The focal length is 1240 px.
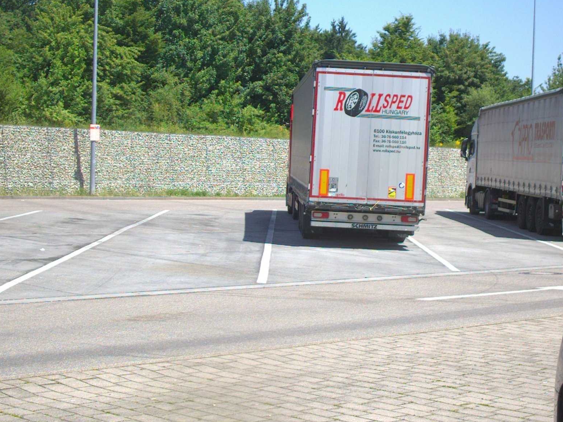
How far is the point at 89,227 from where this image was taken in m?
29.7

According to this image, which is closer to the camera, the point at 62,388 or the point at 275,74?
the point at 62,388

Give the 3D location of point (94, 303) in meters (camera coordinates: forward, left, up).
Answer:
(15.67, 2.35, -1.16)

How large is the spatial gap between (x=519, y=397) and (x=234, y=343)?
365 cm

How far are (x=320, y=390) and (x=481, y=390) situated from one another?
1.12m

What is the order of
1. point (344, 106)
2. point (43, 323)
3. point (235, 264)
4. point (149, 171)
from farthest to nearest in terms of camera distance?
point (149, 171) > point (344, 106) > point (235, 264) > point (43, 323)

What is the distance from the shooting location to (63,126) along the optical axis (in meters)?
47.8

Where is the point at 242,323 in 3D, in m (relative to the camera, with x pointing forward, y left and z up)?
(13.35, 0.42, -1.21)

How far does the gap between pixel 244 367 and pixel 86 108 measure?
4319 cm

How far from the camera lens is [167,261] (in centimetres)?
2196

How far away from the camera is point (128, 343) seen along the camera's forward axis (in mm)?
11434

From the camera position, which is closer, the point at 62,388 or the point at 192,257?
the point at 62,388

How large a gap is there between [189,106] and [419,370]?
46.5m

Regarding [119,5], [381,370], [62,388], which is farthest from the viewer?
[119,5]

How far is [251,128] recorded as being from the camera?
58.0 m

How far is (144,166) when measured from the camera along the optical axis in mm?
50311

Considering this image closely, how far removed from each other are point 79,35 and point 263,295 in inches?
1424

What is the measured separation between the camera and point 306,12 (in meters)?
61.8

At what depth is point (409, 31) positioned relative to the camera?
69.9m

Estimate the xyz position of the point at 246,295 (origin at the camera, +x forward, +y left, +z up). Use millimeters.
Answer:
(17035, 477, -1149)

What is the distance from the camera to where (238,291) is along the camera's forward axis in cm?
1769

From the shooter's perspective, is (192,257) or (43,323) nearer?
(43,323)

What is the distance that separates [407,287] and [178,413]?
37.3ft
